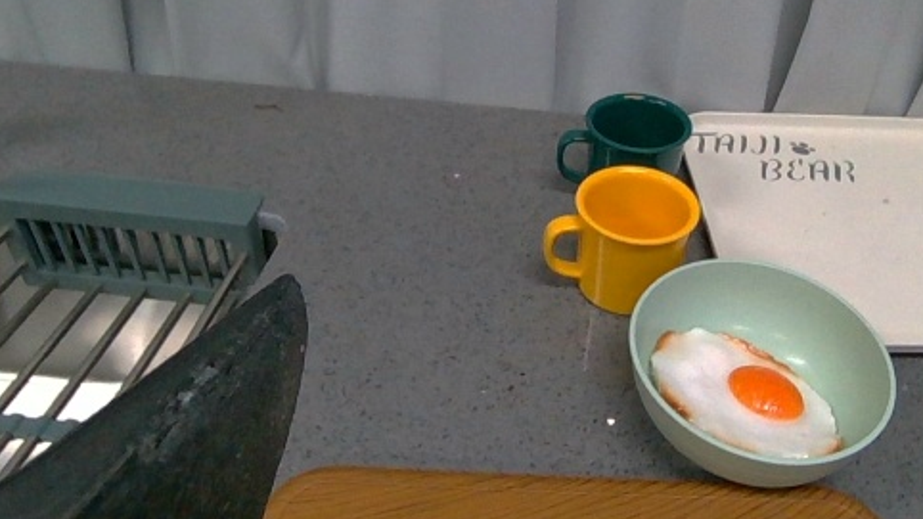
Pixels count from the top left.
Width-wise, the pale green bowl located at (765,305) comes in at 134 mm.
